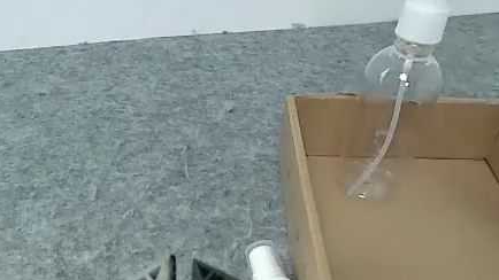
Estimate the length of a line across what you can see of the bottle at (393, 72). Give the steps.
True size ≈ 4.2 cm
Opposite edges: (366, 67), (441, 82)
Apparent size = √((441 - 366)² + (82 - 67)²) = 76 px
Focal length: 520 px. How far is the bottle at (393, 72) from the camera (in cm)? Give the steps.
Distance = focal length · true size / apparent size = 520 · 4.2 / 76 = 28.7 cm
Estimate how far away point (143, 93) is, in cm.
41.3
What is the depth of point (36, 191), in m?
0.332
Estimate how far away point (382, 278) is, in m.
0.295
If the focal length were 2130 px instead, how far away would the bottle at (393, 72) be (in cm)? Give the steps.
Distance = focal length · true size / apparent size = 2130 · 4.2 / 76 = 117.7 cm
